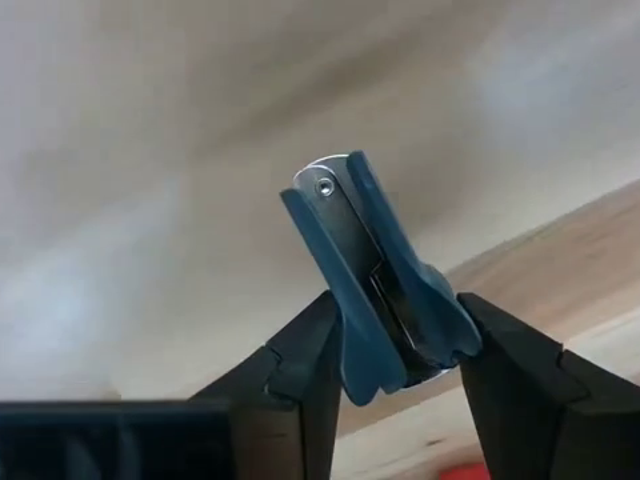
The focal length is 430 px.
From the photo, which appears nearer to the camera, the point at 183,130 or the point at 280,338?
the point at 280,338

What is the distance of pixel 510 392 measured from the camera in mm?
69

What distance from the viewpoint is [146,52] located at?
0.12m

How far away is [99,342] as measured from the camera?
0.15m

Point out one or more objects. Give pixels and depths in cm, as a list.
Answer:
- metal plate [327,184]: 9.7 cm
- blue stapler remover [372,272]: 9.7 cm

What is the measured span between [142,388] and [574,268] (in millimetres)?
152

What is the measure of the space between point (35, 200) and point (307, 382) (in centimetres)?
11.1

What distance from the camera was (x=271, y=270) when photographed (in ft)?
0.46

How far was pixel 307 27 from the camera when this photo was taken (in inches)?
4.59

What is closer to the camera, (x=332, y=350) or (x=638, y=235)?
(x=332, y=350)

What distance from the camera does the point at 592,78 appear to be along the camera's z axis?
0.385 ft

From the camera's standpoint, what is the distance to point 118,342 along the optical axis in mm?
148

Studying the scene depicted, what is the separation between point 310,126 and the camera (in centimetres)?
12.4

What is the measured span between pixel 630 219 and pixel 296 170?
10.7 centimetres

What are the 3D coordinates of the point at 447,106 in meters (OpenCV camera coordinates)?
(0.037, -0.038, 0.121)

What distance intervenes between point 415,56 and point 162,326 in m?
0.12

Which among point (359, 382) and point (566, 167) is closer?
point (359, 382)

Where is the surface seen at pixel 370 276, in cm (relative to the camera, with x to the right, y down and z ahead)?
(1.1, 0.8, 9.7)
